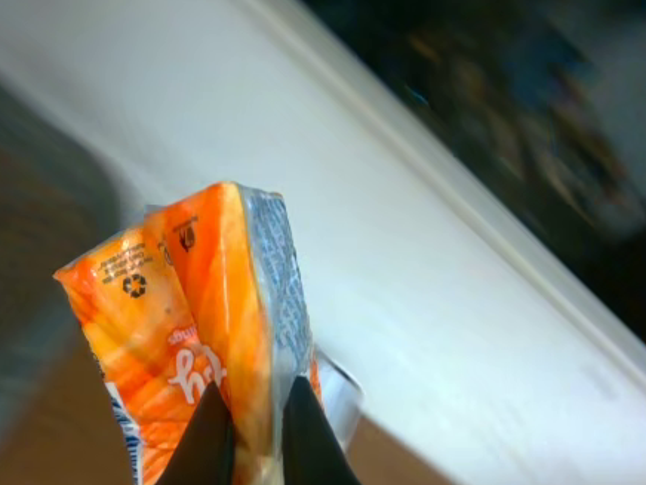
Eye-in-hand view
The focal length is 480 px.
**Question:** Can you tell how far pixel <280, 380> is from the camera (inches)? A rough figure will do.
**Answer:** ~3 inches

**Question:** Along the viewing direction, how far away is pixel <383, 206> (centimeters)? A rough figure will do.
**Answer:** ~57 centimeters

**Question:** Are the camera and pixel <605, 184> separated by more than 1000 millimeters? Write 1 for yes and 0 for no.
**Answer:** 0

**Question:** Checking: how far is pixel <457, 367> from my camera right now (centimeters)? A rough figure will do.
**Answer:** ~68 centimeters

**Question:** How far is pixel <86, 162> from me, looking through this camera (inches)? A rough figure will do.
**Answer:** ~24 inches

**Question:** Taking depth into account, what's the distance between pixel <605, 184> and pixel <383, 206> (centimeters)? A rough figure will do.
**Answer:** ~45 centimeters

